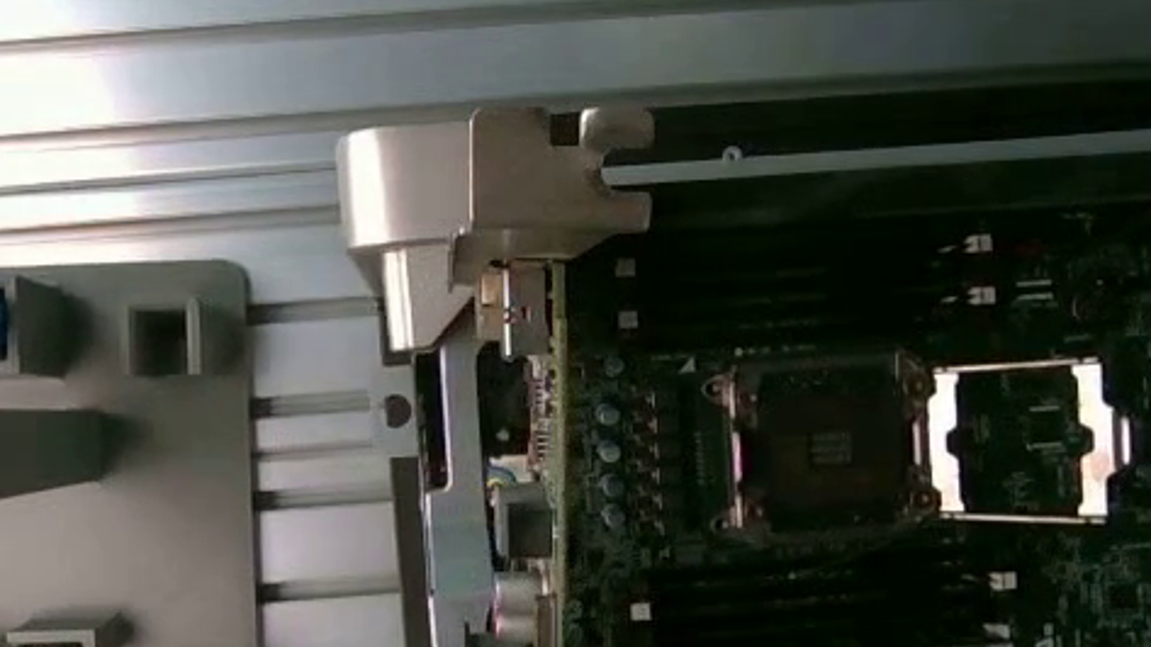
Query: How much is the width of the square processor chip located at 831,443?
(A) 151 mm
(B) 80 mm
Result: (B) 80 mm
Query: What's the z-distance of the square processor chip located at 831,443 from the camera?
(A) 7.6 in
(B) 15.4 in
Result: (B) 15.4 in
